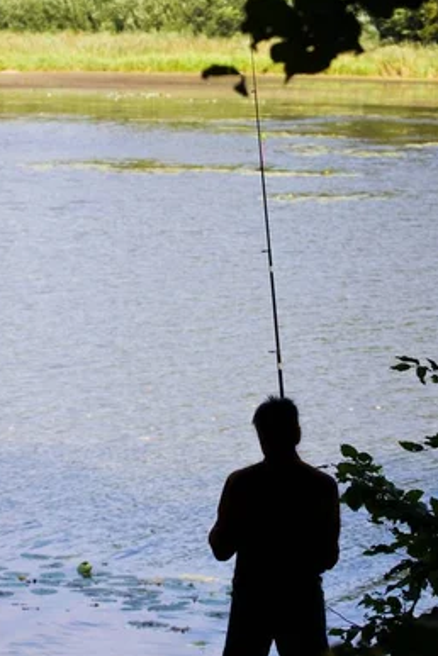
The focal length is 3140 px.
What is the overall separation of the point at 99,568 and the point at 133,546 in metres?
0.76

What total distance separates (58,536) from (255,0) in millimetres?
11248

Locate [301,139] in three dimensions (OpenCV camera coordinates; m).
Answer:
(1.53, -3.51, 58.50)

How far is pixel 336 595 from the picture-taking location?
42.4 feet

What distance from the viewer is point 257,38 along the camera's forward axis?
146 inches

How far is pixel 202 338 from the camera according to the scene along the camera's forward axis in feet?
81.6

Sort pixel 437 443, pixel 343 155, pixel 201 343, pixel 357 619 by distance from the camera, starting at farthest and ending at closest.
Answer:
pixel 343 155 > pixel 201 343 > pixel 357 619 > pixel 437 443

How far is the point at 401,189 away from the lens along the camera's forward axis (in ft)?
150

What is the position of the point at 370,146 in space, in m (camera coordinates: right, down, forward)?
(2.73, -3.27, 56.55)

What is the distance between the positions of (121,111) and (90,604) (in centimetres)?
6025

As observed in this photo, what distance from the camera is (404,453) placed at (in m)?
17.8

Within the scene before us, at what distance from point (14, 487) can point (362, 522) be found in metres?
2.30

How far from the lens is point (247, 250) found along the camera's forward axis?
35313 millimetres

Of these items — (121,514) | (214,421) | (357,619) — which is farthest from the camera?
(214,421)

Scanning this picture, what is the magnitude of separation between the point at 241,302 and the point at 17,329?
3225 mm

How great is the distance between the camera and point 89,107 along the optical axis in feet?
244

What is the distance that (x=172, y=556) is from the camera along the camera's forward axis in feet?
46.8

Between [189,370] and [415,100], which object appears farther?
[415,100]

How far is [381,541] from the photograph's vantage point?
46.8 ft

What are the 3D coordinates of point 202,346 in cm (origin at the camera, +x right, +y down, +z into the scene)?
(-12, 14, 2417)

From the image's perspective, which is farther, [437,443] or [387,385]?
[387,385]

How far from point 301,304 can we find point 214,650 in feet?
53.7

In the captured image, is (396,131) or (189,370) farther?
(396,131)
